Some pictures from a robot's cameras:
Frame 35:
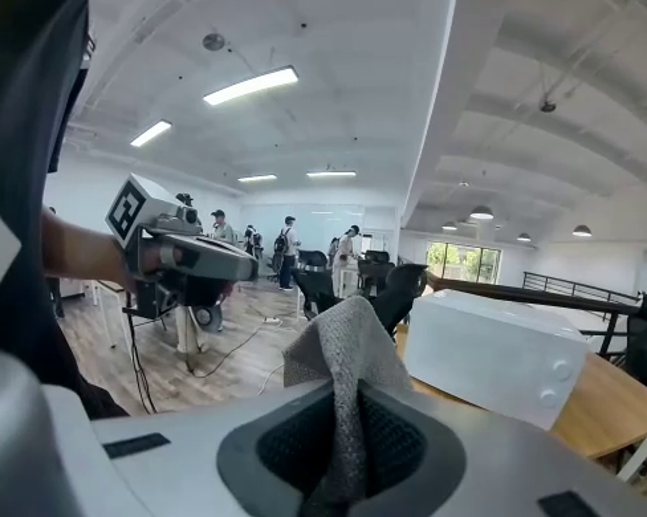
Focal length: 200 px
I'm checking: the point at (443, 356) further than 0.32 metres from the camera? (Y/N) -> Y
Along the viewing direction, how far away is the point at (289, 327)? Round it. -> 2.7 metres
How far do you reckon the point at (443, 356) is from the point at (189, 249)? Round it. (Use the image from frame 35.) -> 0.6 metres
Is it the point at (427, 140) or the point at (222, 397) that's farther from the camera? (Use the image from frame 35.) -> The point at (427, 140)
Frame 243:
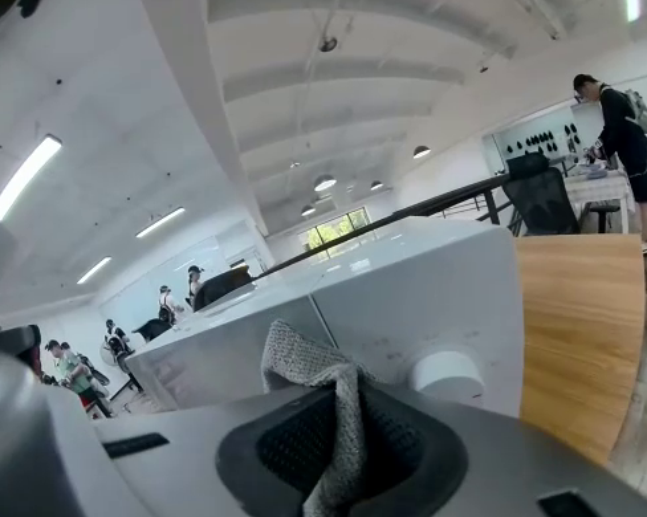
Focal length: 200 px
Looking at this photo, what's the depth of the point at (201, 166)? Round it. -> 4.0 metres
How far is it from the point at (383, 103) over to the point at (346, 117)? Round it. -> 1.0 metres
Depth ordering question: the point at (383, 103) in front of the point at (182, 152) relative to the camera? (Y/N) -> N
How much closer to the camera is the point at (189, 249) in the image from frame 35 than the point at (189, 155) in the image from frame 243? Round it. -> 3.4 metres
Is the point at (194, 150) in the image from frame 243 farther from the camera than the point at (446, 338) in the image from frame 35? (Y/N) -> Y
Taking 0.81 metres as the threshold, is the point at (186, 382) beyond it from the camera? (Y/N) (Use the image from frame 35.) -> Y
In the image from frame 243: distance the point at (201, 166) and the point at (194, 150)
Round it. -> 0.5 metres
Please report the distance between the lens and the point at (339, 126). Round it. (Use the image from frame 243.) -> 4.6 metres
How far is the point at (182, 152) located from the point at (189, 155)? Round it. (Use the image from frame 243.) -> 0.2 metres
